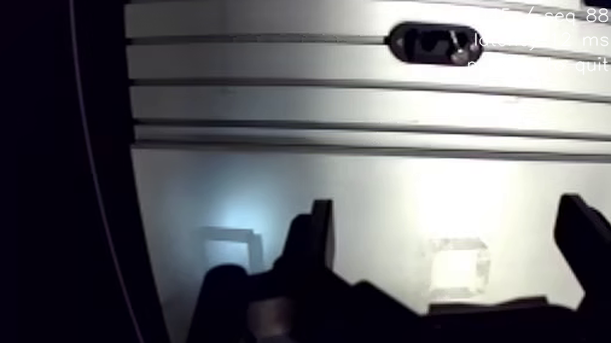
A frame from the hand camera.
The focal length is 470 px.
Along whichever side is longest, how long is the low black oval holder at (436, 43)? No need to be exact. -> About 0.11 m.
